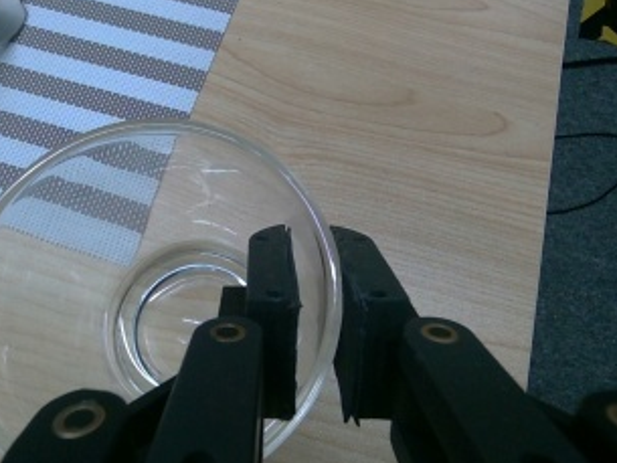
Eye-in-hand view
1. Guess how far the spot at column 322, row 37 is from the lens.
about 20.6 cm
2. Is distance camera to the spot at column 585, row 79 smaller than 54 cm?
nope
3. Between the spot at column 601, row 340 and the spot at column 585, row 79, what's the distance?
about 56.9 cm
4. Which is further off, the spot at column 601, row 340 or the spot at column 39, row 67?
the spot at column 601, row 340
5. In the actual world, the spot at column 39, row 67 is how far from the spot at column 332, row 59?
about 13.3 cm
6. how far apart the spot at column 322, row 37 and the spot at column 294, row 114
about 4.4 cm
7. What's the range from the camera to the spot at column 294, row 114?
about 19.2 cm
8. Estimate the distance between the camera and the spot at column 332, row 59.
about 20.3 cm
